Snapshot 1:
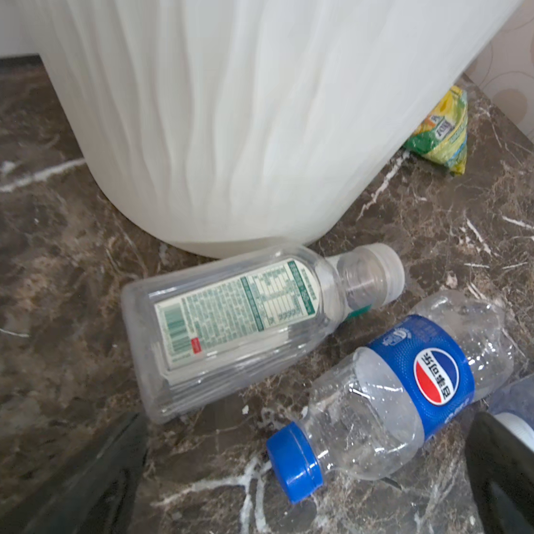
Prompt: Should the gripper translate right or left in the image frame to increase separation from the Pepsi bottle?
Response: Left.

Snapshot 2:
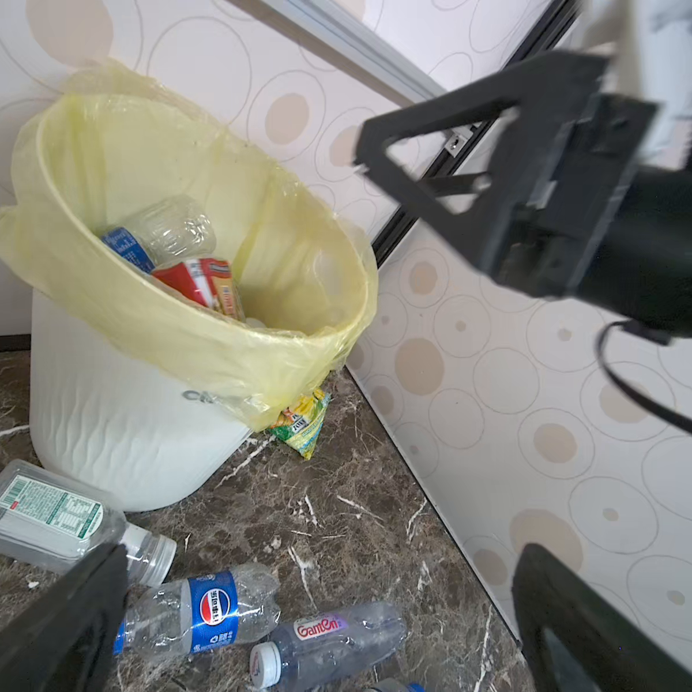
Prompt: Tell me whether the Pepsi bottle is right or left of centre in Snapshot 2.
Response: Left.

